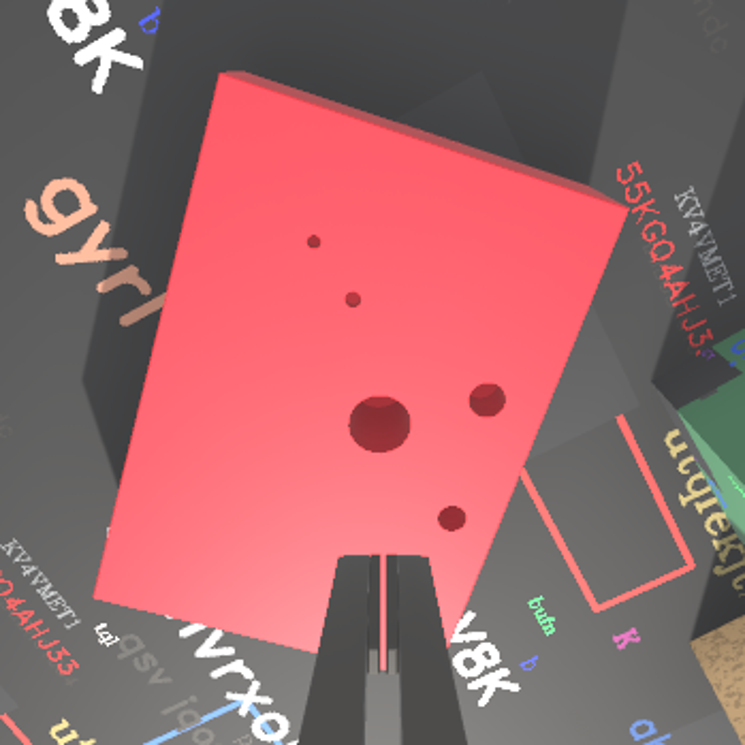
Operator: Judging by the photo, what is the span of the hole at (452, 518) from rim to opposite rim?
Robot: 0.9 cm
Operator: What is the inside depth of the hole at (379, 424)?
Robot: 3.7 cm
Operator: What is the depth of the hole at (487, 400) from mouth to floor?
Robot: 1.6 cm
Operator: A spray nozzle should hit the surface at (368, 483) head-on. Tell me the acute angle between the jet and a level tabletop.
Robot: 90 deg
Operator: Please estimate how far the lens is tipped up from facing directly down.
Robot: 20 deg
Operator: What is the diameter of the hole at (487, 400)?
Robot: 1.1 cm
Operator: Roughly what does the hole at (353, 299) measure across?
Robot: 0.5 cm
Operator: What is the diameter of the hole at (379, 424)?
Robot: 1.9 cm
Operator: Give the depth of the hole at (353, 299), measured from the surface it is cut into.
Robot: 0.4 cm
